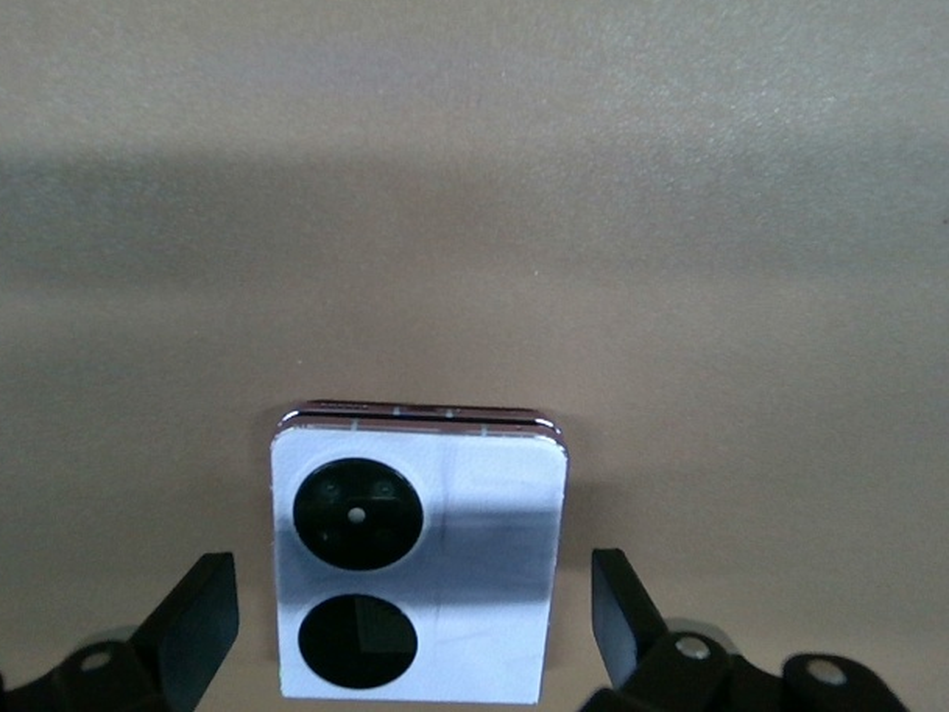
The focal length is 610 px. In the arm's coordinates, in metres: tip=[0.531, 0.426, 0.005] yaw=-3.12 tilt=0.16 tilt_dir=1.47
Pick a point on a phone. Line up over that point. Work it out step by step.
Phone: at (421, 578)
Spot straight below the gripper: (414, 560)
Offset right in the picture ≈ 0.003 m
Offset up in the picture ≈ 0.002 m
Picture right, in the arm's axes = (cos(yaw), sin(yaw)) = (cos(-3.12), sin(-3.12)) = (-1.000, -0.022)
Picture up, in the arm's axes = (-sin(yaw), cos(yaw)) = (0.022, -1.000)
Move = offset right × picture right + offset up × picture up = 0.003 × (-1.000, -0.022) + 0.002 × (0.022, -1.000) = (-0.003, -0.002) m
Target = tip + move = (0.531, 0.426) + (-0.003, -0.002) = (0.528, 0.424) m
Length of the move = √((-0.003)² + (-0.002)²) = 0.004 m
Lined up before moving (within 0.02 m)? 0.004 < 0.02, so yes
